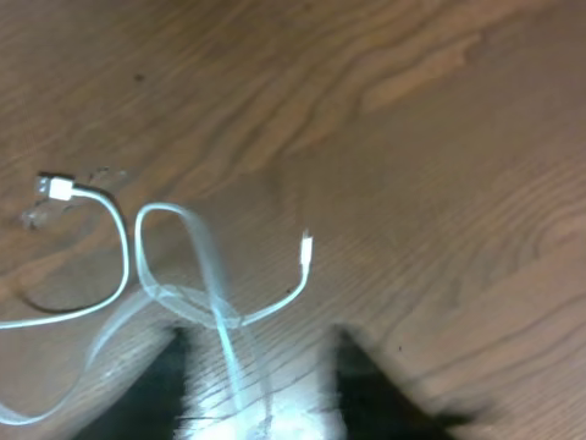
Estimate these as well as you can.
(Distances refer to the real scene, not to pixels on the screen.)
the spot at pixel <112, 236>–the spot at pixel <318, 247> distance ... 15.8 cm
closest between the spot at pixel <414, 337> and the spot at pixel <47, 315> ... the spot at pixel <47, 315>
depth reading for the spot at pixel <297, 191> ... 31.3 cm
